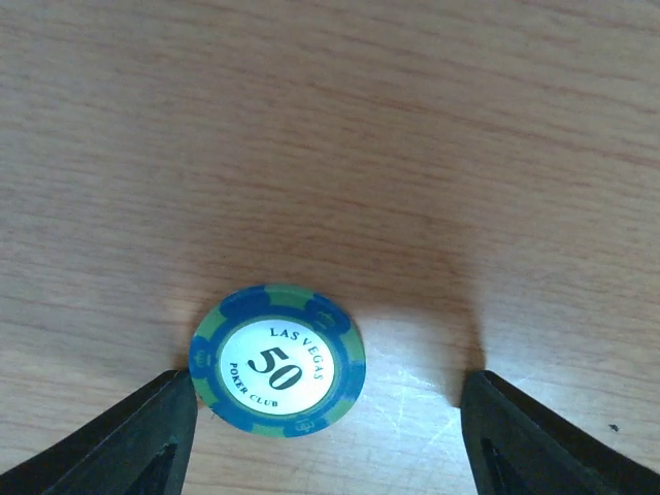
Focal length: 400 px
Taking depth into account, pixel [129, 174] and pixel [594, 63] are 8.9 centimeters apart.
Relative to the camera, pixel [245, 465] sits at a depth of 10.5 centimeters.
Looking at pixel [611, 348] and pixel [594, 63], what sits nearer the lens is pixel [594, 63].
